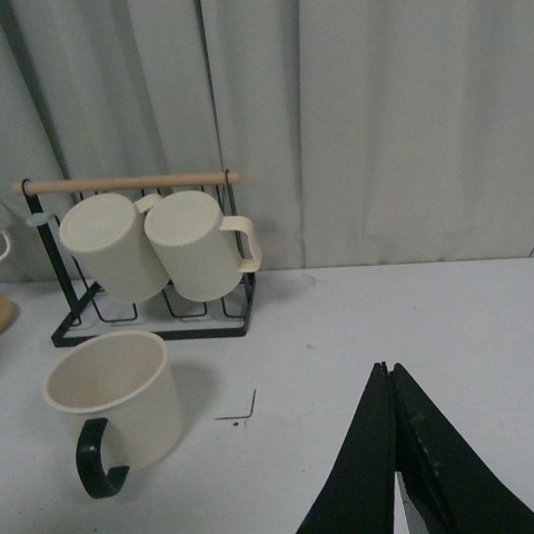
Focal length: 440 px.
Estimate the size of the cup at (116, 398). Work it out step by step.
True size ≈ 11.8 cm
Endpoints: (90, 339), (146, 465)
Size in the image = √((146 − 90)² + (465 − 339)²) = 138 px
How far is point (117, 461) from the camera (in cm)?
35.1
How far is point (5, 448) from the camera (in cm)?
39.7
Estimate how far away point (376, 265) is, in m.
0.67
